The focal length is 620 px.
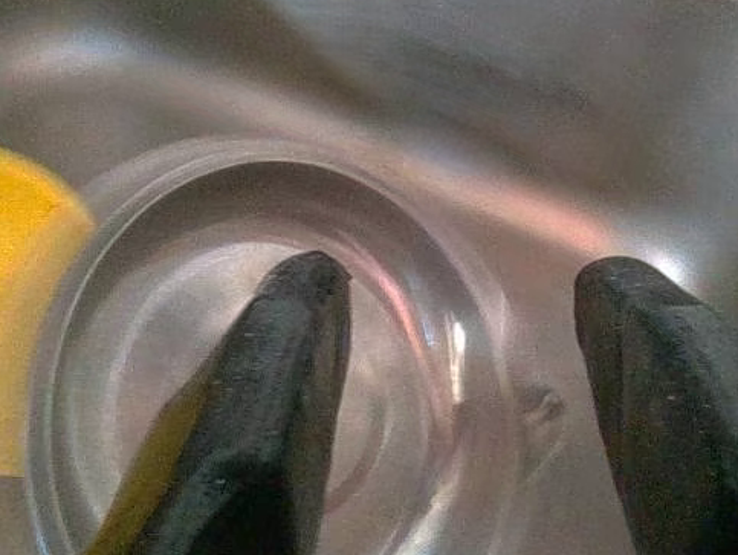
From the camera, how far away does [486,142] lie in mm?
263

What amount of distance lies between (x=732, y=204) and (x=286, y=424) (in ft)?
0.756

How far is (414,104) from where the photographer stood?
0.845 ft

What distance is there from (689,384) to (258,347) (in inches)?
1.84

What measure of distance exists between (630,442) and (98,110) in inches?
10.64

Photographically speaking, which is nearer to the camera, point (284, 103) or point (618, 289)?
point (618, 289)

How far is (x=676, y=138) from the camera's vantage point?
0.227m

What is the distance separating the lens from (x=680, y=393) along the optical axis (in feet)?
0.209

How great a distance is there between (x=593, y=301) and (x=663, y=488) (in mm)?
31

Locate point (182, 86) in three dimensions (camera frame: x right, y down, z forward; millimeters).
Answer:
(-85, -87, 276)

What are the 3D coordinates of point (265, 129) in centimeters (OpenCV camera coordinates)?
(-4.8, -6.8, 27.8)

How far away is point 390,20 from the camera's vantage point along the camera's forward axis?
22.9cm

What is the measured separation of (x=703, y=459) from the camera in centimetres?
6.0

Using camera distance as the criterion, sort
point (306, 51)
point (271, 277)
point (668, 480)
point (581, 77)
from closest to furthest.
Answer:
1. point (668, 480)
2. point (271, 277)
3. point (581, 77)
4. point (306, 51)

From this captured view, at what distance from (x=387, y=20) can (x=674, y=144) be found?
12.3cm

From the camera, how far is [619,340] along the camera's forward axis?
80 mm

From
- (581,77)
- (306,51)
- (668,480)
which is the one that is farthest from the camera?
(306,51)

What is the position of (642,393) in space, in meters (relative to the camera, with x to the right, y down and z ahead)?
(0.033, 0.014, 0.072)

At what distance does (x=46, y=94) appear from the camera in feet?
0.890

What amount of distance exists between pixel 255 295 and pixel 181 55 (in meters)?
0.226

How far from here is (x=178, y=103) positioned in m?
0.279

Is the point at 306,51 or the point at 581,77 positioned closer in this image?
the point at 581,77

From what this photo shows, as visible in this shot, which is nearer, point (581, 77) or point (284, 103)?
point (581, 77)
